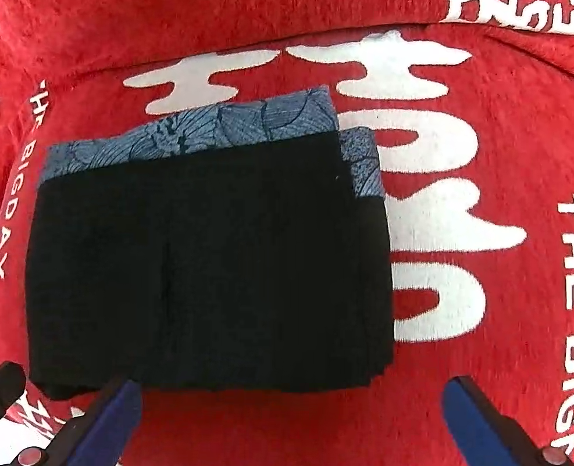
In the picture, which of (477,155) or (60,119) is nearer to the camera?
(477,155)

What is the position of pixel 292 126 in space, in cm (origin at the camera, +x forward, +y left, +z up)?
(22.1, -0.3, 6.8)

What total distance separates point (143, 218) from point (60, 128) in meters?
0.28

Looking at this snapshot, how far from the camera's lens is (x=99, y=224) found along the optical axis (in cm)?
23.8

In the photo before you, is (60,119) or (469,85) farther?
(60,119)

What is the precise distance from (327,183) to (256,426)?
198 mm

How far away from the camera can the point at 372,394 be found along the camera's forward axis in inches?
9.78

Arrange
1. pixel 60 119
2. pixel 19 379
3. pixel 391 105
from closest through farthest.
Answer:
pixel 19 379, pixel 391 105, pixel 60 119

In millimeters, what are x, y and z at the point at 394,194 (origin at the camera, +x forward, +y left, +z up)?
(278, -85, 32)

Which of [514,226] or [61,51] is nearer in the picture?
[514,226]

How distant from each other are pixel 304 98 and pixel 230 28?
16.9 centimetres

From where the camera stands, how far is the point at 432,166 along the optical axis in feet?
0.91

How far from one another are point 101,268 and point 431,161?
10.68 inches

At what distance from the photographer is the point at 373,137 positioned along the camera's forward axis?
245mm

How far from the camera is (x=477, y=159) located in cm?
27.3

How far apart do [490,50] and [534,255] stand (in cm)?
21.4

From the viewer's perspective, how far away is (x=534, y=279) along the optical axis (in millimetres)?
246

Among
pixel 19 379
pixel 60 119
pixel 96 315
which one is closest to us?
pixel 19 379

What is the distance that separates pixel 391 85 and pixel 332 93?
5.5 cm

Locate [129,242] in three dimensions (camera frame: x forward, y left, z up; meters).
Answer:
(0.235, 0.110, -0.004)

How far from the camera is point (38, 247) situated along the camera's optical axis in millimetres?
238

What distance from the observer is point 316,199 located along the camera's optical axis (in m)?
0.22

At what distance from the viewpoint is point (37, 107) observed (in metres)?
0.41
